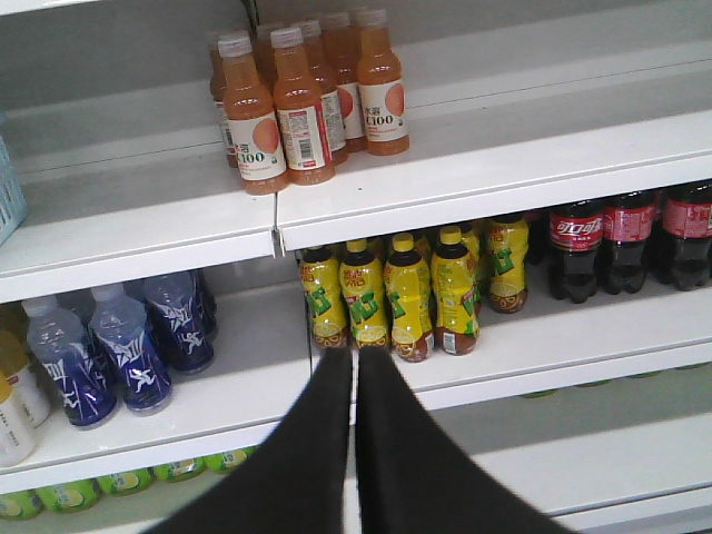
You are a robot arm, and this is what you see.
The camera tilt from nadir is 58°.
